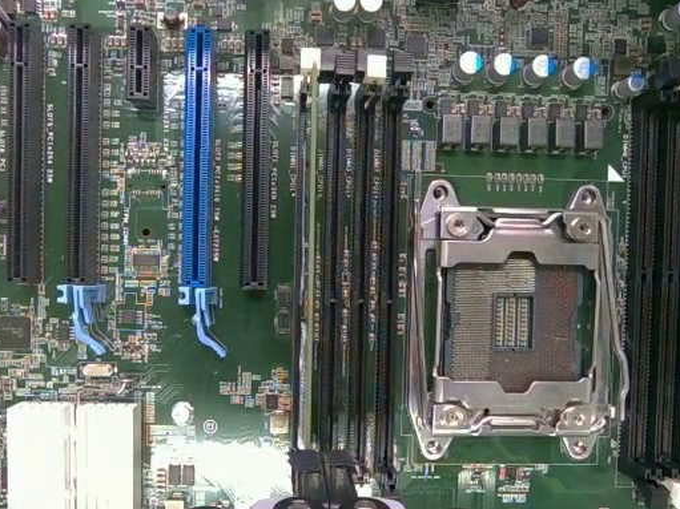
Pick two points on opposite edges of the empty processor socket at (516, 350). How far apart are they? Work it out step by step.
True span ~ 8.4 cm
Edges: (515, 435), (519, 208)
Span in pixels = sqrt((519 - 515)**2 + (435 - 208)**2) = 227 px
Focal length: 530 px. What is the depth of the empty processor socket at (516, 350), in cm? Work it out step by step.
Distance = focal length * true span / span in pixels = 530 * 8.4 / 227 = 19.6 cm
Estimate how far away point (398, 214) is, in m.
0.193
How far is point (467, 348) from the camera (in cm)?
19.3
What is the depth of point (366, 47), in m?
0.192
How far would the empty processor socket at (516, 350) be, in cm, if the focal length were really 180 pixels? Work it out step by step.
Distance = focal length * true span / span in pixels = 180 * 8.4 / 227 = 6.7 cm
